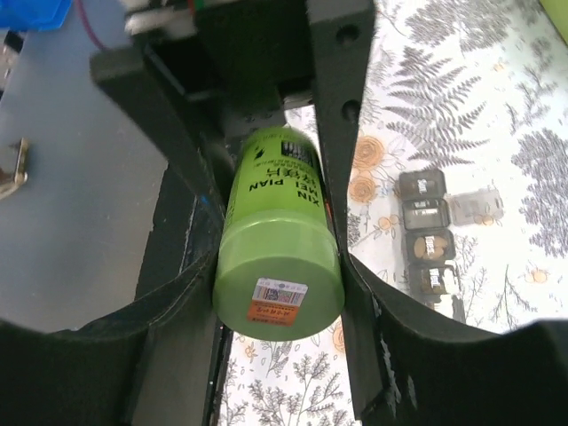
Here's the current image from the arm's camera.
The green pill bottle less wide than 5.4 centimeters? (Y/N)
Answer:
Y
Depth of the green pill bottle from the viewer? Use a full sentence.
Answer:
The camera is separated from the green pill bottle by 12.3 centimeters.
